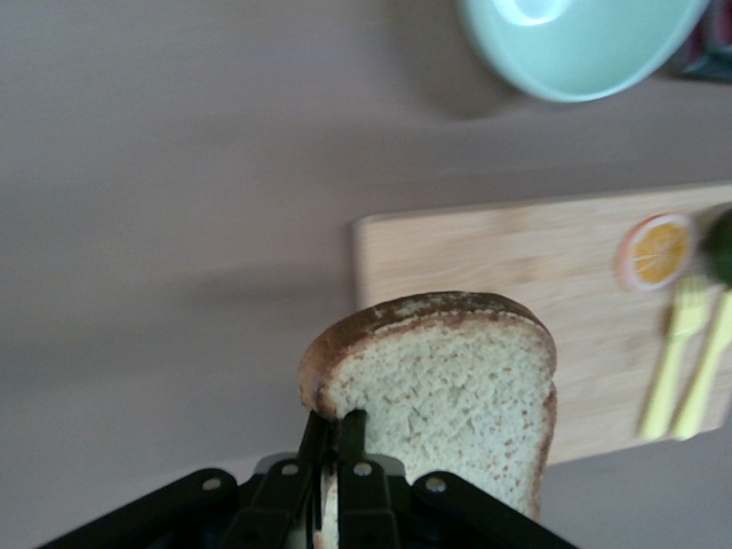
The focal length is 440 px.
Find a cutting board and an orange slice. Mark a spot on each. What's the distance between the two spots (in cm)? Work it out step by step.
Cutting board: pixel (544, 254), depth ≈ 29.6 cm
Orange slice: pixel (657, 251), depth ≈ 30.8 cm
Offset across the image ≈ 8.4 cm
Depth offset = 30.8 - 29.6 = 1.2 cm
Total distance = sqrt(offset across the image^2 + depth offset^2) = sqrt(8.4^2 + 1.2^2) = 8.5 cm
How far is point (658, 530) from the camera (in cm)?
47.2
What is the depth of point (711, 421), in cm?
40.6
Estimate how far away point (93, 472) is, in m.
0.31
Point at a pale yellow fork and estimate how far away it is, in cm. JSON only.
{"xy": [690, 313], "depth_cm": 33.2}
